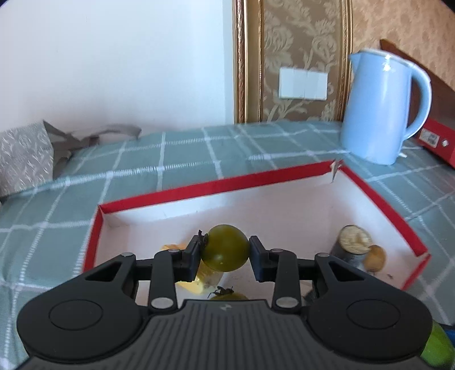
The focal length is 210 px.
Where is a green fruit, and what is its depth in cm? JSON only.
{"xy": [226, 249], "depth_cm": 13.2}
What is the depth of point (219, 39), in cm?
50.8
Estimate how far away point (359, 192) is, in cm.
23.8
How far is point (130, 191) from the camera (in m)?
0.286
